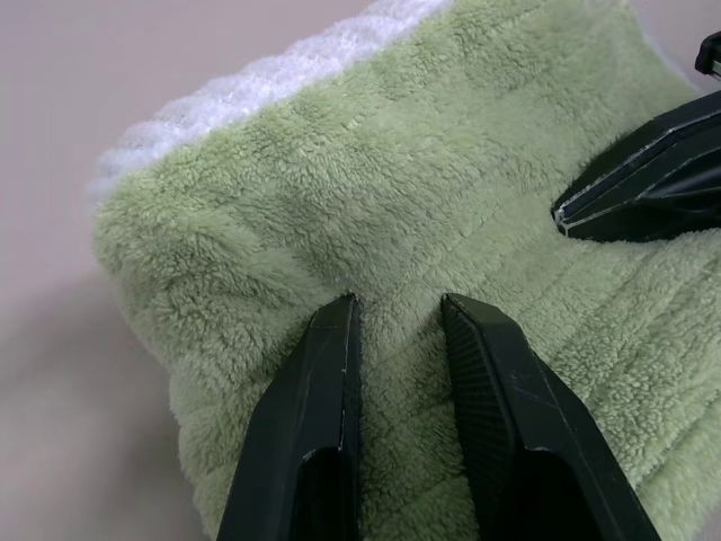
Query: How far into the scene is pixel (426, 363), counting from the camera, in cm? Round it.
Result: 9
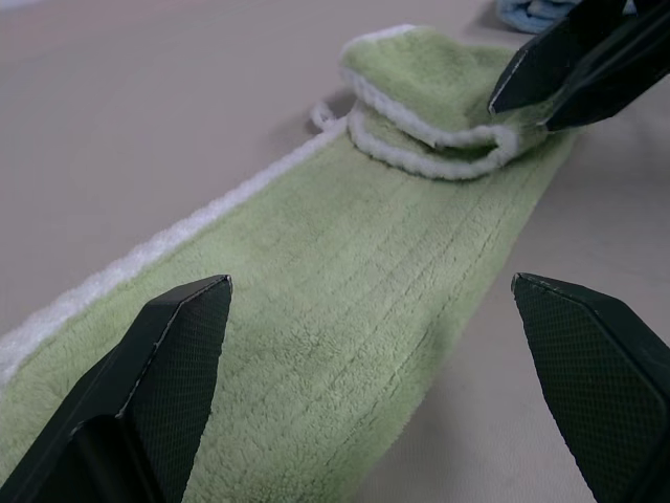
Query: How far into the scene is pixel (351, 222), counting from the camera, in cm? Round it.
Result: 19
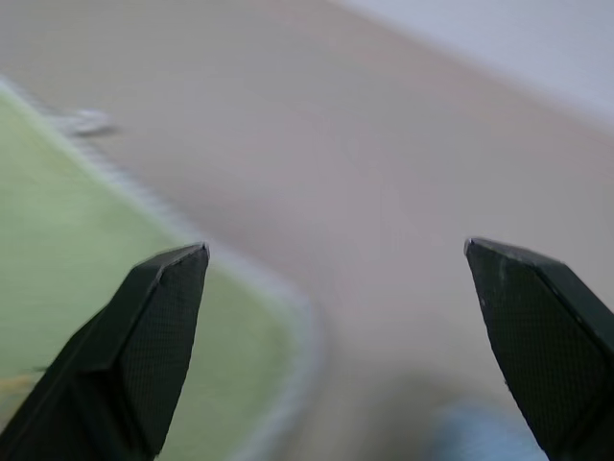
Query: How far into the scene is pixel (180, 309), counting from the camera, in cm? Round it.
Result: 8
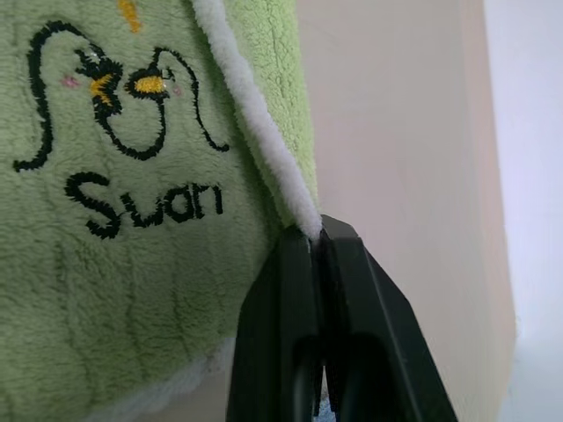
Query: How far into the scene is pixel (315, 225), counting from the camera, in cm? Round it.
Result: 8
